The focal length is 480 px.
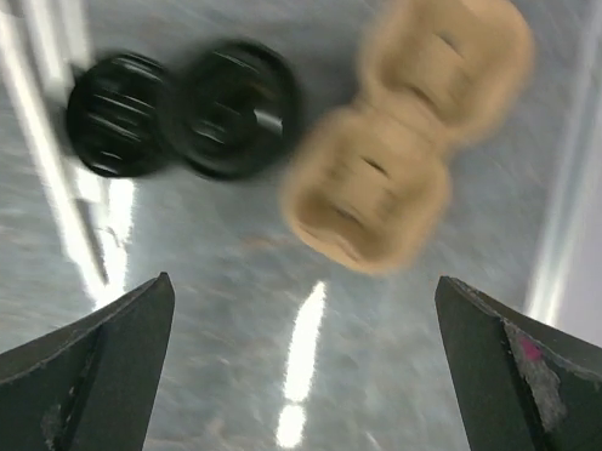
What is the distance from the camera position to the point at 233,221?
1.283 feet

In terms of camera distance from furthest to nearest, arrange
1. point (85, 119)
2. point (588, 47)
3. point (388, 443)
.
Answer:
point (388, 443) > point (588, 47) > point (85, 119)

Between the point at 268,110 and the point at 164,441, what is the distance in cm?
30.9

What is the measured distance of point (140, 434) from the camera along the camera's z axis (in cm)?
12.3

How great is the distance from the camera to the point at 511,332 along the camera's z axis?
3.82 inches

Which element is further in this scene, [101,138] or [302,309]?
[302,309]

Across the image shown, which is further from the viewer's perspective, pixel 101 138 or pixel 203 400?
pixel 203 400

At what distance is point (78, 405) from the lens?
0.090 m

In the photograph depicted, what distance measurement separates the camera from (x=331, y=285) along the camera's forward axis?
0.395 meters

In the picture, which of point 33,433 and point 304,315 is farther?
point 304,315

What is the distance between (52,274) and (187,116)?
0.214 meters

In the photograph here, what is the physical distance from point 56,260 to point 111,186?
79 millimetres

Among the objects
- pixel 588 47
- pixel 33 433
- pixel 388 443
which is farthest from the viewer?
pixel 388 443

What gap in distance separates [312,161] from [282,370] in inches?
7.22

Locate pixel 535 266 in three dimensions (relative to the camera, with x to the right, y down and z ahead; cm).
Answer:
(19.5, 3.4, 38.8)

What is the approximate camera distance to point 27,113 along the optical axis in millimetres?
380

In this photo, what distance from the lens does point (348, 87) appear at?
1.235 ft

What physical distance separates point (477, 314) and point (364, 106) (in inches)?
9.57

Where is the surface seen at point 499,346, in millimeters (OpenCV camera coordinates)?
(43, 26, 101)

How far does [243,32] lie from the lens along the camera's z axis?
1.228 feet

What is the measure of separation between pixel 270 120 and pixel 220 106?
0.100 feet

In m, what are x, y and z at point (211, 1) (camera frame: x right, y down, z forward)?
(-0.070, -0.176, 0.373)

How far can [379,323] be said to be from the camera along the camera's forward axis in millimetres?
397
